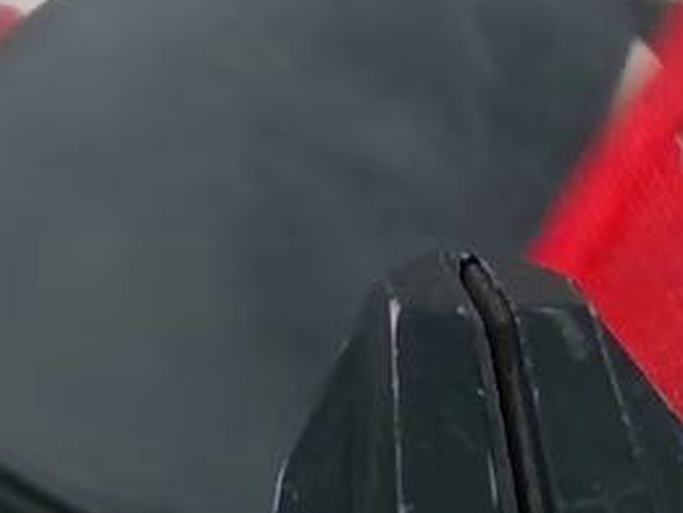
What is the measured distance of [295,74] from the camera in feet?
0.709

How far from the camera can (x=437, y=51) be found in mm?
217

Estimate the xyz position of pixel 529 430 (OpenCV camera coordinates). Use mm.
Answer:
(12, 11, 68)

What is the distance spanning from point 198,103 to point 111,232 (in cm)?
3.5

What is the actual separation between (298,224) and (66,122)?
5.4 centimetres

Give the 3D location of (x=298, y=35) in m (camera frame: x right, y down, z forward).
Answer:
(-0.009, -0.048, 0.222)

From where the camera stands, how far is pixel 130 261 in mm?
190

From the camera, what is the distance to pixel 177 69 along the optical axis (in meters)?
0.219

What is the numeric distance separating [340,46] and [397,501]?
0.168 meters

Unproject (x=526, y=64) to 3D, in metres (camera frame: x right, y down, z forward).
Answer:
(0.039, -0.040, 0.213)

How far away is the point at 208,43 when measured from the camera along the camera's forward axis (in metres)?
0.225

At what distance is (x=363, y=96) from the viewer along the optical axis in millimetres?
213

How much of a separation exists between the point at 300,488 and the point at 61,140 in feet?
0.496

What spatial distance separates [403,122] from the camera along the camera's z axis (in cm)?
20.9

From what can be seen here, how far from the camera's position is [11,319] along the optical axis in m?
0.187

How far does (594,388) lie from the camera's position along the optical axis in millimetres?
71
